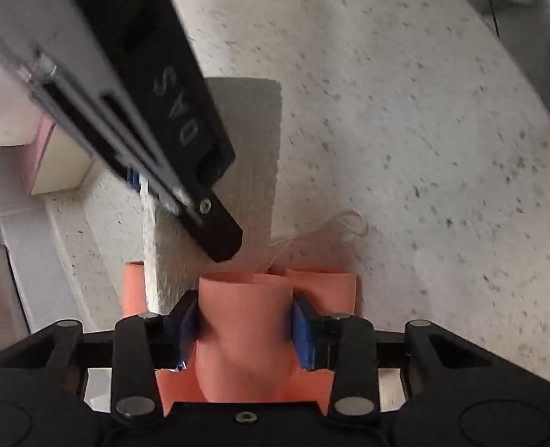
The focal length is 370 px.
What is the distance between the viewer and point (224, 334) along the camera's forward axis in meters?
0.128

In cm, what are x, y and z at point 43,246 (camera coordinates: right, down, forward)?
(-26.7, 2.9, 37.2)

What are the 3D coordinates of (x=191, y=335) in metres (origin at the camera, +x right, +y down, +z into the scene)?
(-0.029, 0.039, 0.125)

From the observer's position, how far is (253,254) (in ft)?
0.593

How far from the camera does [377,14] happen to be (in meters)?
0.168

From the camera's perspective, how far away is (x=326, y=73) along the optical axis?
0.642 ft

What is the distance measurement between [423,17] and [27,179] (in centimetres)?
41.3

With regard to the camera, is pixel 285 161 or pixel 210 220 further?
pixel 285 161

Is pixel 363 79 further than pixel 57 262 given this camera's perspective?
No

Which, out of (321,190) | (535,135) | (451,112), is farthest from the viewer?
(321,190)

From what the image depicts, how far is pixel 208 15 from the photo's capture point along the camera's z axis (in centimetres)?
23.7

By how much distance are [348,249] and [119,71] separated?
0.170m

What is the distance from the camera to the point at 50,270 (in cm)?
36.8

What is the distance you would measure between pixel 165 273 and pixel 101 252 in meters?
0.300

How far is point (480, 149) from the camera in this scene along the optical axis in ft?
0.510

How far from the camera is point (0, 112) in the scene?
265mm

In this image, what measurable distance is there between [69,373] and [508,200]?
0.597ft
